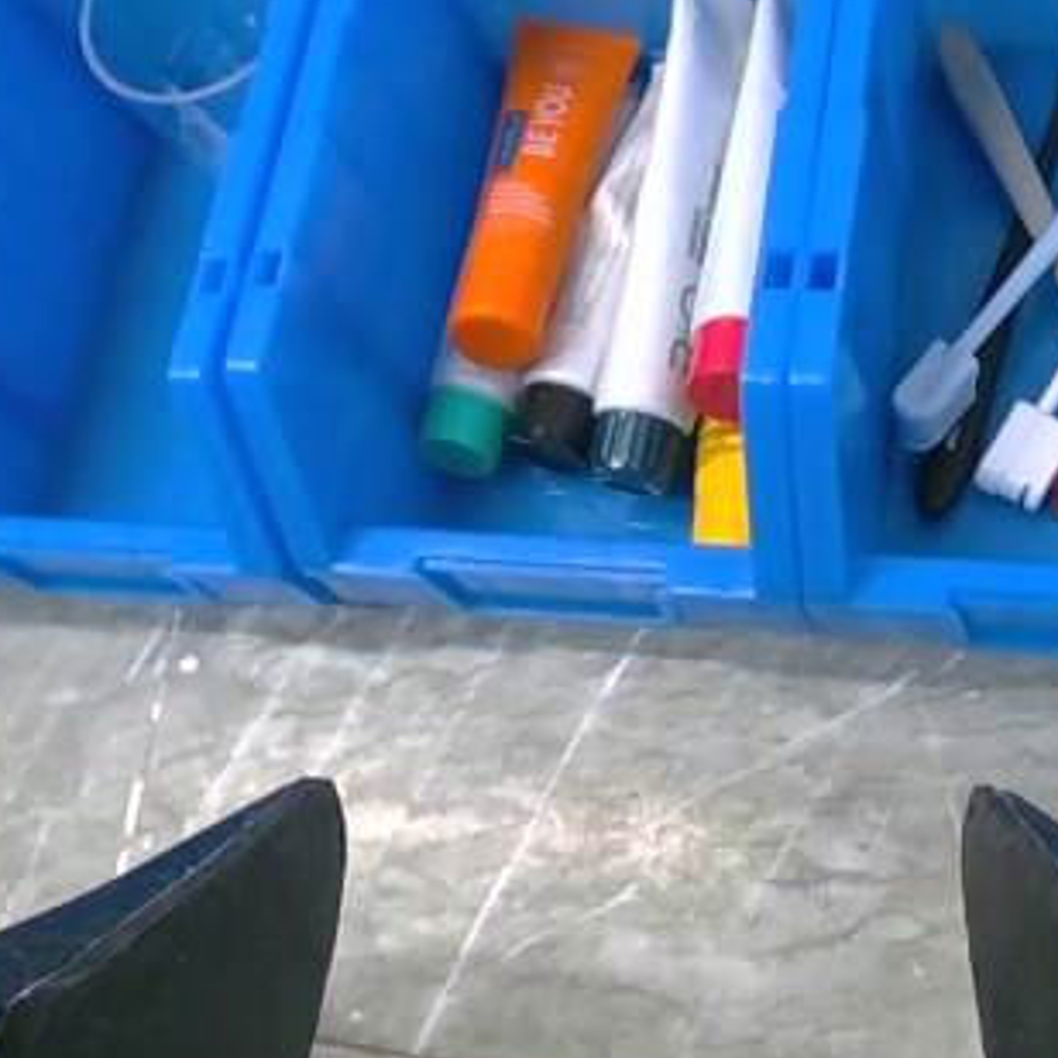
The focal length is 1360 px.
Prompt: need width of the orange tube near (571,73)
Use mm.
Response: 31

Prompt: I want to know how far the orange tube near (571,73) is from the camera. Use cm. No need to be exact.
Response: 46

